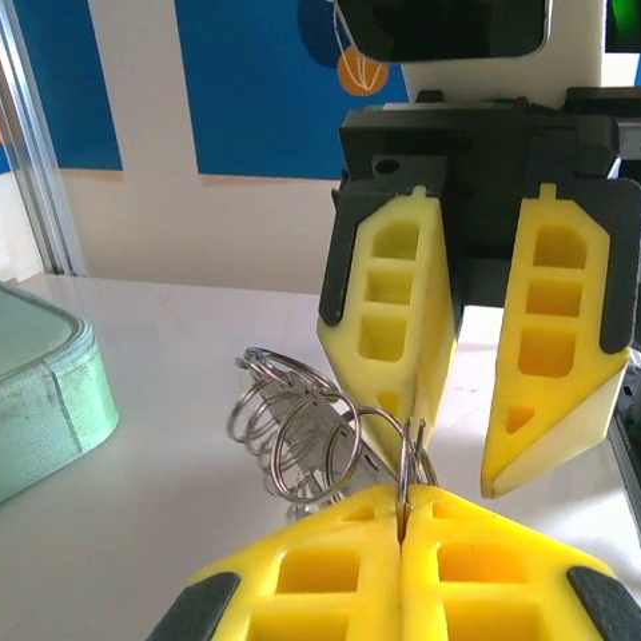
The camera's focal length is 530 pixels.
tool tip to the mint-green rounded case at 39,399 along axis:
22 cm.
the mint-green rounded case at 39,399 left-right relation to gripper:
Left.
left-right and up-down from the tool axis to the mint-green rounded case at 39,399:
Left by 24 cm / down by 13 cm.
